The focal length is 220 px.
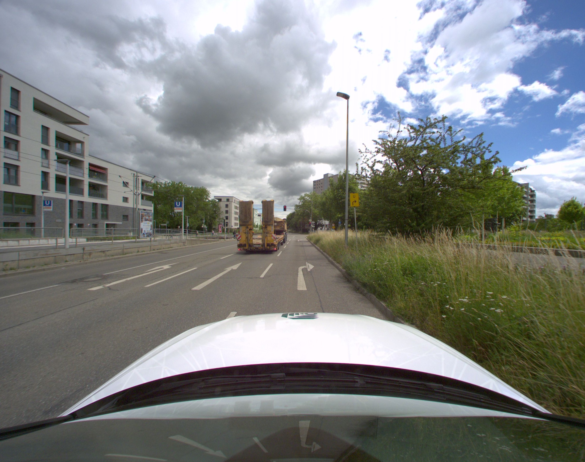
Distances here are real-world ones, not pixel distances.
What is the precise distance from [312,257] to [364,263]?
6306mm

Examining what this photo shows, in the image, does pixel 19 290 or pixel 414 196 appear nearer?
pixel 19 290

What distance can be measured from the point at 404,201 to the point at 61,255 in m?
16.6

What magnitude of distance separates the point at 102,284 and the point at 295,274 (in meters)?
5.89

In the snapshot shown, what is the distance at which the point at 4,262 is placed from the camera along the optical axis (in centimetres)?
780

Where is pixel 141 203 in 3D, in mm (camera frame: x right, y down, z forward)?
(-32224, -5416, 45402)

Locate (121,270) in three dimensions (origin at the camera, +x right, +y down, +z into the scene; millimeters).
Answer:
(-7000, 1616, 8727)

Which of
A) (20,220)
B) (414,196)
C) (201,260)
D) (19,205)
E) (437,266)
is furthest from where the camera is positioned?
(19,205)

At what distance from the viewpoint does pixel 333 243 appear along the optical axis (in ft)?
42.2

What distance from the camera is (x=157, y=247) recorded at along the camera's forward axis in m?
16.3

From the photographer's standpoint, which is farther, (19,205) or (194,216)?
(194,216)

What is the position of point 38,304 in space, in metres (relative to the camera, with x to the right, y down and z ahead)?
(-5.63, 1.61, 4.78)

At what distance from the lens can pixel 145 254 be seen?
1419cm

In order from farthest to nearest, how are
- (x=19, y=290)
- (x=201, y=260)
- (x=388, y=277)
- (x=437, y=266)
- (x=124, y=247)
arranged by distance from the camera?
(x=124, y=247)
(x=201, y=260)
(x=19, y=290)
(x=388, y=277)
(x=437, y=266)

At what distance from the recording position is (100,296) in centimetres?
526

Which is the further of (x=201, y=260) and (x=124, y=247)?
(x=124, y=247)

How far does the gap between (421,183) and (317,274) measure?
23.0ft

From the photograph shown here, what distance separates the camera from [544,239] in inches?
509

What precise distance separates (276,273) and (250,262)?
9.11 ft

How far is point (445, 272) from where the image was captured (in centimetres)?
299

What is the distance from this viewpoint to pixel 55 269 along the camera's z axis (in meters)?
8.96

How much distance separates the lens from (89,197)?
33950 millimetres

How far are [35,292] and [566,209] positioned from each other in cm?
5165
